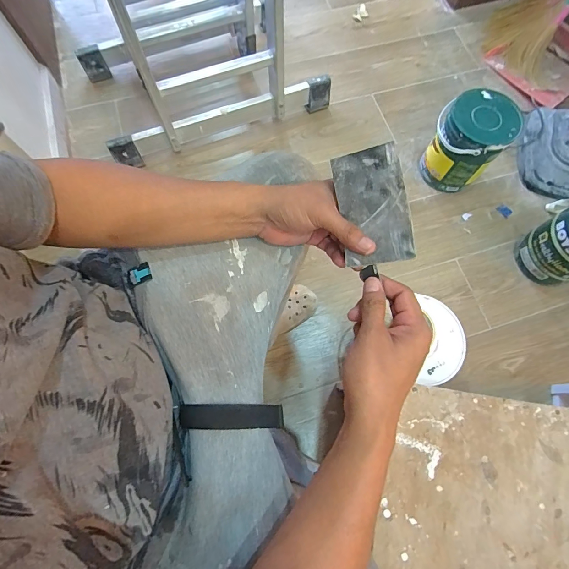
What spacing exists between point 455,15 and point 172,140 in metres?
1.14

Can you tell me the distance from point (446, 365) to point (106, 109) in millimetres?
1167

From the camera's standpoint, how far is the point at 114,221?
332 millimetres

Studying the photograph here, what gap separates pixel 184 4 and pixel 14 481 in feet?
3.75

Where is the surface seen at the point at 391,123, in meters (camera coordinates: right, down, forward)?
(0.333, -0.502, 1.025)

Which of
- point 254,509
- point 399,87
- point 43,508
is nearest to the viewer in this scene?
point 43,508

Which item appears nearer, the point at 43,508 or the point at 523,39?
the point at 43,508

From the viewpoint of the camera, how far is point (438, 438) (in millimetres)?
468

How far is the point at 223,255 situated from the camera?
0.40 metres

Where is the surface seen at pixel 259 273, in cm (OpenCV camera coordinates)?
(-3.1, -1.4, 39.6)

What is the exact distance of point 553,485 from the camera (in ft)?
1.48

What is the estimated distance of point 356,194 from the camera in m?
0.34

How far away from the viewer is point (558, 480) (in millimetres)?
453

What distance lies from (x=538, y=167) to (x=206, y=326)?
1105 mm

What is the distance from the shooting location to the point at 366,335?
0.30 meters

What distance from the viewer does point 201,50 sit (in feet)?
3.66

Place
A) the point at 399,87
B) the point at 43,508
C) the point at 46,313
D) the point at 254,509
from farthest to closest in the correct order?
the point at 399,87, the point at 254,509, the point at 46,313, the point at 43,508

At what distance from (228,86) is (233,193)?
0.91m

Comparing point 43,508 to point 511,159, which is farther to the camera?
point 511,159

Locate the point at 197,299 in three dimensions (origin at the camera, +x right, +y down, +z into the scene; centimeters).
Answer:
(-10.2, 1.7, 38.3)

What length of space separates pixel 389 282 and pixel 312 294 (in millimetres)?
480

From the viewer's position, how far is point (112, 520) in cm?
27.7

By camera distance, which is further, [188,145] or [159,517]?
[188,145]
